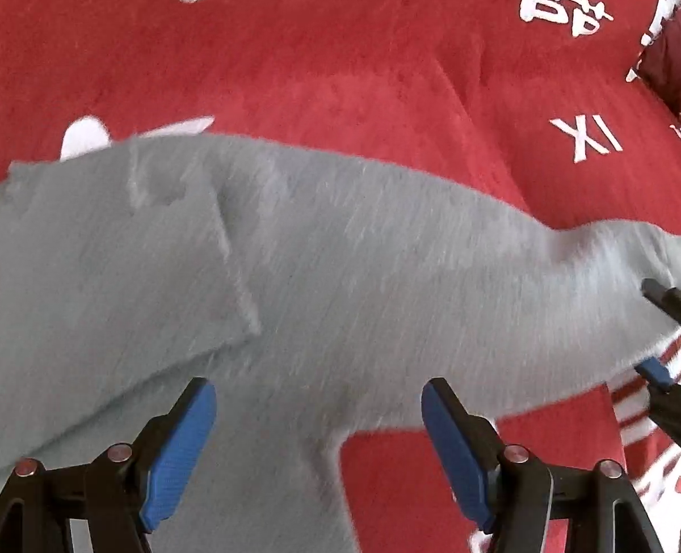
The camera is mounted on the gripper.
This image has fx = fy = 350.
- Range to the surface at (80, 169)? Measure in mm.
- Roughly 158 millimetres from the viewpoint.
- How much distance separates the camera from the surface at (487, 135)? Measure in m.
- Close to 0.24 metres.
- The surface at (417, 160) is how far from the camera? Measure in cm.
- The surface at (417, 160) sits about 22 centimetres away.
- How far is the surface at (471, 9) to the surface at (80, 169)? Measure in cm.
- Estimated: 32 centimetres.
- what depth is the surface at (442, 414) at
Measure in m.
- Roughly 0.09 metres.
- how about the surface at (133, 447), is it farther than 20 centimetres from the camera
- No
